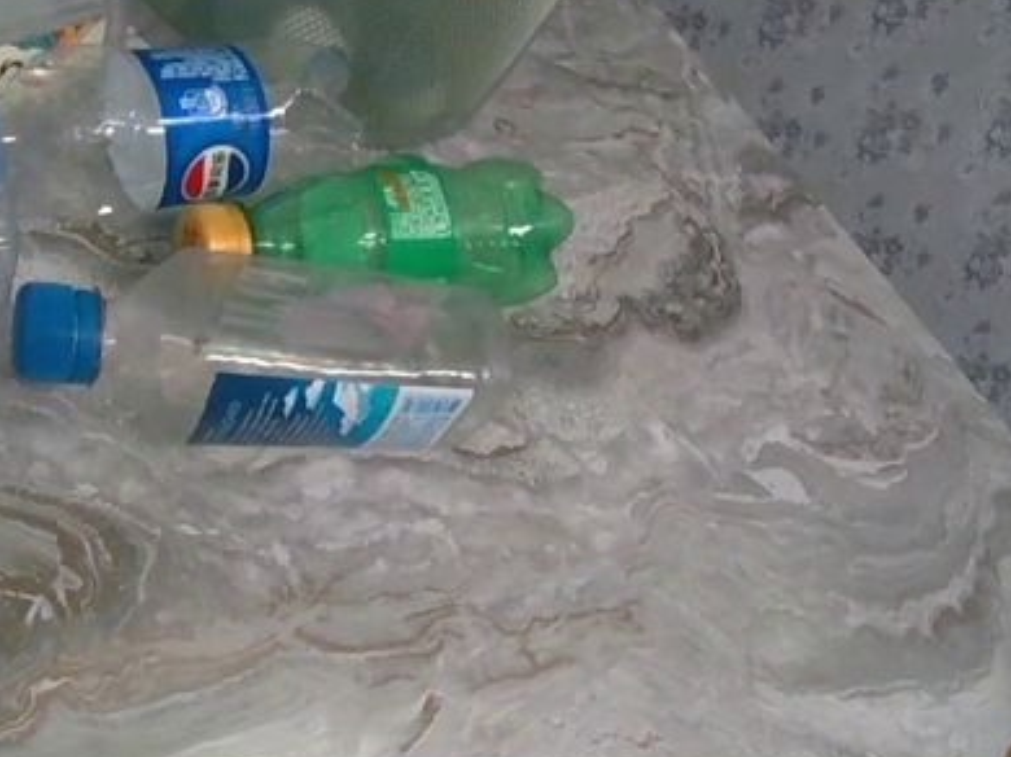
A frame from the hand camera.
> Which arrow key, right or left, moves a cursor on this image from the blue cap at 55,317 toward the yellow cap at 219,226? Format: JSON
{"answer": "right"}
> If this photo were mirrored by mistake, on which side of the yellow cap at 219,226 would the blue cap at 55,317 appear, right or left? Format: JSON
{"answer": "right"}
